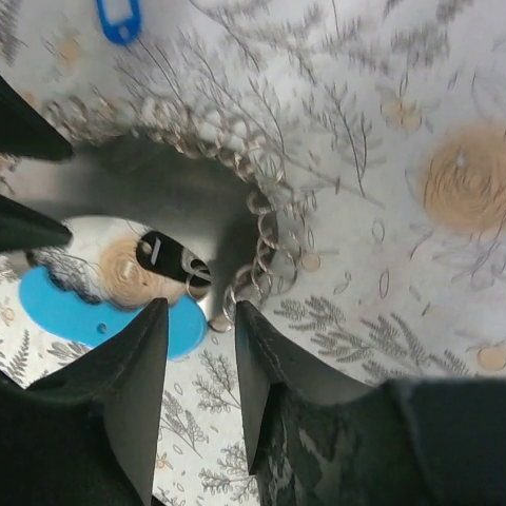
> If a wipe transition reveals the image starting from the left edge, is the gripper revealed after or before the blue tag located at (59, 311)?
After
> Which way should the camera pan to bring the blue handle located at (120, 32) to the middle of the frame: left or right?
Left
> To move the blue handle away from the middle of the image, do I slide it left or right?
Left
